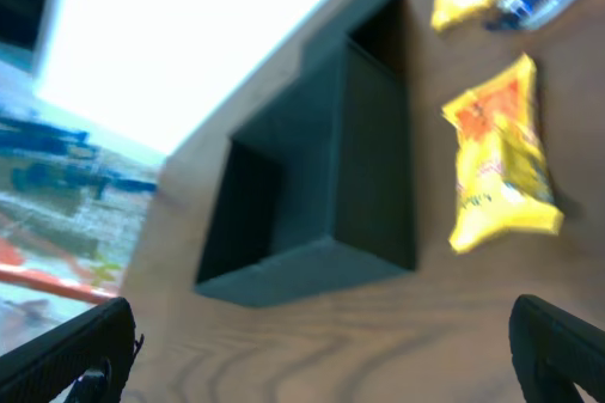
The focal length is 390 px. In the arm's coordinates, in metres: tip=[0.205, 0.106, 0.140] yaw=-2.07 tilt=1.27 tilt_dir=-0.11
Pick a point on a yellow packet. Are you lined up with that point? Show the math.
Yellow packet: at (503, 188)
Spot straight below the gripper: (581, 399)
Error right in the image ≈ 0.010 m (measured in the arm's xy plane; from this camera angle, the point appears left of the landing spot)
Error up in the image ≈ 0.096 m
Image right, in the arm's axes = (cos(yaw), sin(yaw)) = (cos(-2.07), sin(-2.07)) = (-0.479, -0.878)
Image up, in the arm's axes = (-sin(yaw), cos(yaw)) = (0.878, -0.479)
Move = error right × image right + error up × image up = 0.010 × (-0.479, -0.878) + 0.096 × (0.878, -0.479) = (0.079, -0.055) m
Target = tip + move = (0.205, 0.106) + (0.079, -0.055) = (0.284, 0.051) m
Length of the move = √(0.079² + (-0.055)²) = 0.096 m
Lined up (within 0.02 m)? 0.096 ≥ 0.02, so no
